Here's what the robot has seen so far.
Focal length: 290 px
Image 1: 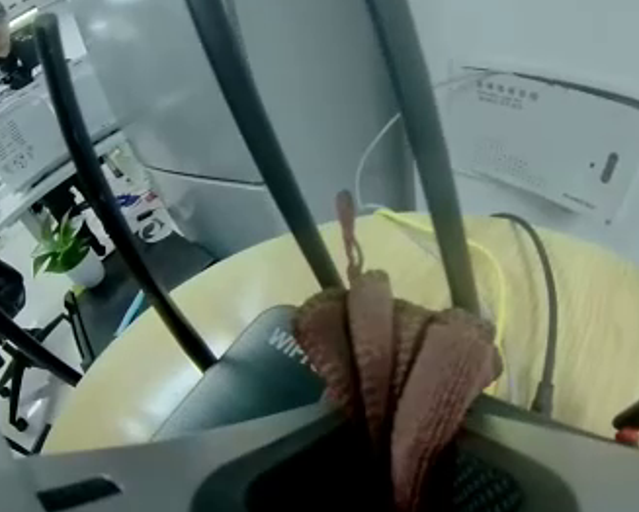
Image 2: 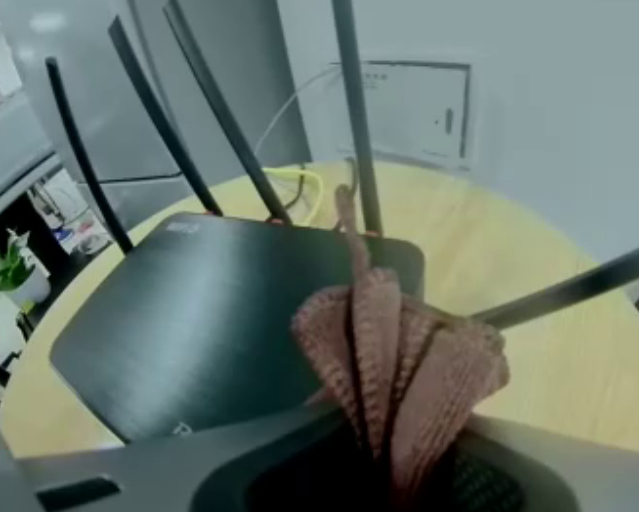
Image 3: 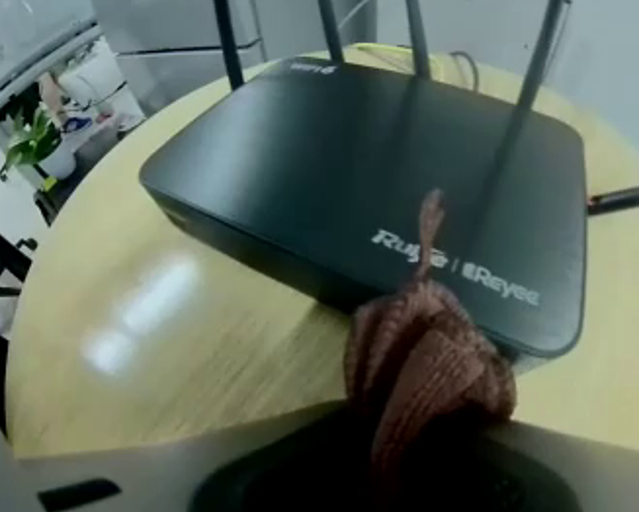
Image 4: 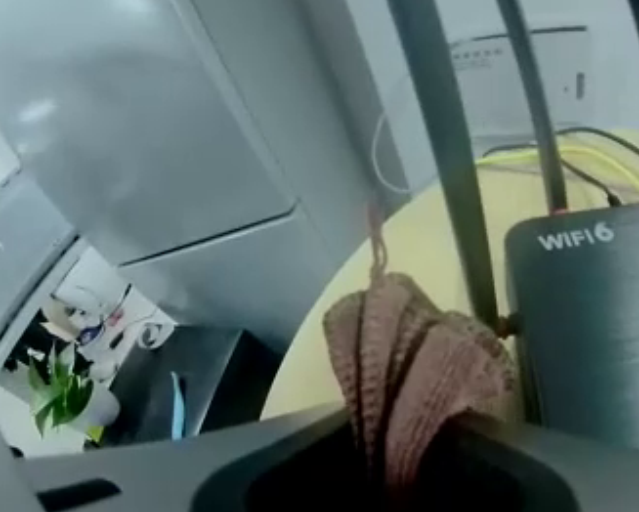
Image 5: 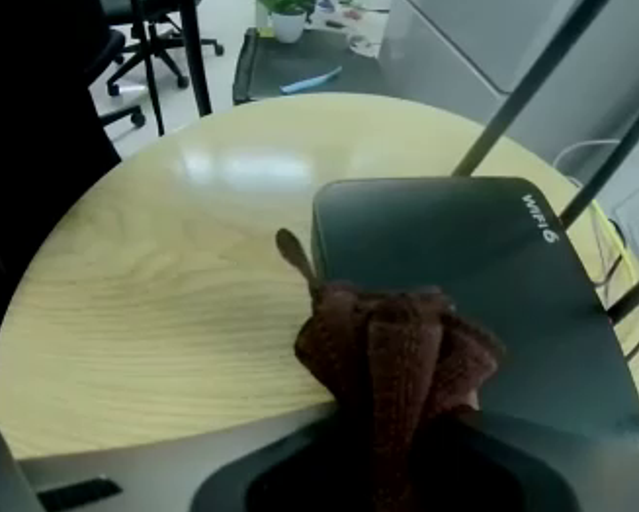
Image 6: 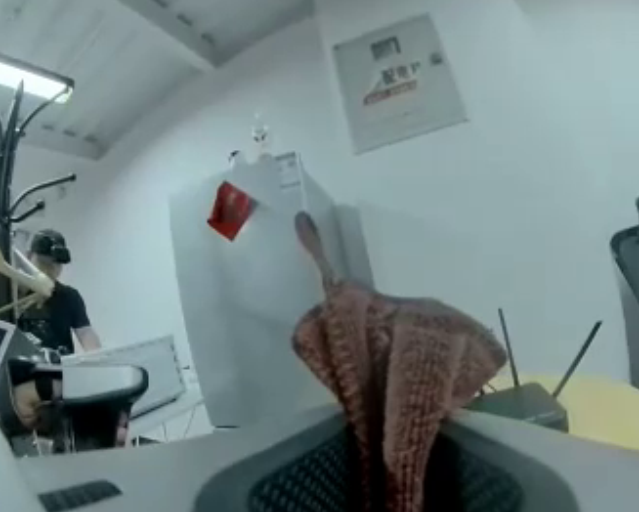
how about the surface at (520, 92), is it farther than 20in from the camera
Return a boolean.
True
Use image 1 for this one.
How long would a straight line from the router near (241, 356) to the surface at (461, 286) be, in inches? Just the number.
4.8
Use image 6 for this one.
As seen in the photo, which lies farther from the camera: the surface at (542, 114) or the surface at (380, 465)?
surface at (542, 114)
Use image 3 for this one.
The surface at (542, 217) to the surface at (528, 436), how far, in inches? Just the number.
3.9
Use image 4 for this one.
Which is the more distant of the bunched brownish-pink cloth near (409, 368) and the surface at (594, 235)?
surface at (594, 235)
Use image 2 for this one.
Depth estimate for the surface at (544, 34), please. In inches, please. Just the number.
11.6
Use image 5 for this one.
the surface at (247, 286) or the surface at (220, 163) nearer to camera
surface at (247, 286)
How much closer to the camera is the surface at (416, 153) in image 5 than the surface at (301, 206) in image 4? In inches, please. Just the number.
7.9
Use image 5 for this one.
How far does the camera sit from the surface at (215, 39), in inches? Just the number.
56.5
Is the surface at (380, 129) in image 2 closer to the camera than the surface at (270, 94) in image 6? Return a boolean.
True
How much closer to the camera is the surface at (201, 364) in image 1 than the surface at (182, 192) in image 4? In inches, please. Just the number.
10.8
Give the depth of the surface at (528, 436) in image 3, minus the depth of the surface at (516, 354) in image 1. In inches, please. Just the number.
-3.8
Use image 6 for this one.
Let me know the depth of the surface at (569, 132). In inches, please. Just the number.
30.3
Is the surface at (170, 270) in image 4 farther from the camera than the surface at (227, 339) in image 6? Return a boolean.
False
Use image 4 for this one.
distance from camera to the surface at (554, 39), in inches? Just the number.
12.4
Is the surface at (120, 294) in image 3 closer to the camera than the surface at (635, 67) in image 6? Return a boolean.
True
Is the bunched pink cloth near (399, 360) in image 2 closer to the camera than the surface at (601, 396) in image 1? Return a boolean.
True
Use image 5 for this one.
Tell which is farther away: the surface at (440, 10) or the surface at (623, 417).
surface at (440, 10)
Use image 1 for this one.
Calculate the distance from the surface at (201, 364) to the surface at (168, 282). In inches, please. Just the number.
22.5
